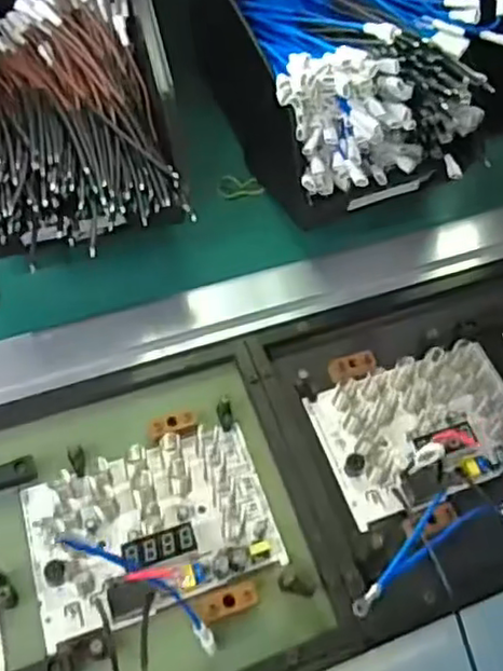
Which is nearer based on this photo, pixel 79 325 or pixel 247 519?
pixel 247 519

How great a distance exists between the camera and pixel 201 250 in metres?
0.52

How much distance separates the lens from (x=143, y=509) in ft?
1.38

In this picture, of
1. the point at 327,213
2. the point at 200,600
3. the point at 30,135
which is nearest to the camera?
the point at 200,600

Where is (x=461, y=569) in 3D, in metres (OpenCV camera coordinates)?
(0.119, 0.132, 0.404)

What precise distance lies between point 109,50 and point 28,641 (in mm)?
394

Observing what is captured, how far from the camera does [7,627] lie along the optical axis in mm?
389

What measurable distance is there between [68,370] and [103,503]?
0.10 m

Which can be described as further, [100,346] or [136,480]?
[100,346]

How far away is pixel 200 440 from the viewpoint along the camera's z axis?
44.3 cm

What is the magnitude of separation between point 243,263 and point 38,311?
0.496ft

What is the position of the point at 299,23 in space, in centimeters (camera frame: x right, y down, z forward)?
(3.3, -21.8, 46.2)

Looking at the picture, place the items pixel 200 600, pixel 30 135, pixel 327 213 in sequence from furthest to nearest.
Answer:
pixel 327 213 > pixel 30 135 > pixel 200 600

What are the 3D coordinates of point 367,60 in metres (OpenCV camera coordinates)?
(0.071, -0.167, 0.405)

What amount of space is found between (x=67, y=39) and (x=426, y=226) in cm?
30.9

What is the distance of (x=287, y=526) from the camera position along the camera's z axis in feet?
1.39

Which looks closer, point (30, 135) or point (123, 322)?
point (30, 135)

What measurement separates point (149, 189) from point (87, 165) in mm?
42

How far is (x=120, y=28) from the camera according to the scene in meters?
0.50

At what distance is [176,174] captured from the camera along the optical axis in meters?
0.45

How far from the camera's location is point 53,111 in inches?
17.44

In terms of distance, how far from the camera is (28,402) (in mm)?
473

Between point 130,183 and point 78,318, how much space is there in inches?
4.30
